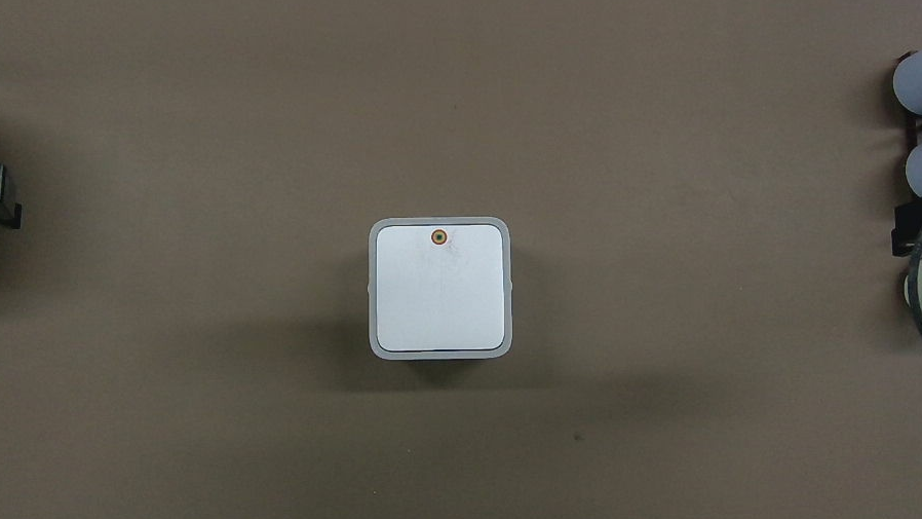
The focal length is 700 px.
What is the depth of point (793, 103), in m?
0.880
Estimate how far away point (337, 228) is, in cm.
86.3
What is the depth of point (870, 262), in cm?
84.5
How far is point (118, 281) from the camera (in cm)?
85.1
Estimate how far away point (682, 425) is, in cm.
83.9
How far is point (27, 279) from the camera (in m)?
0.851
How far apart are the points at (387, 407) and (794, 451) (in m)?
0.485
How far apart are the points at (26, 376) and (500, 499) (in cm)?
58.5
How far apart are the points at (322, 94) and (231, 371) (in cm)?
35.9
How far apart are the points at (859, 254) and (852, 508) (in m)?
0.299
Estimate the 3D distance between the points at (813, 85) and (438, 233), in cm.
52.5
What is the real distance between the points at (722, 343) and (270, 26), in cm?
68.3
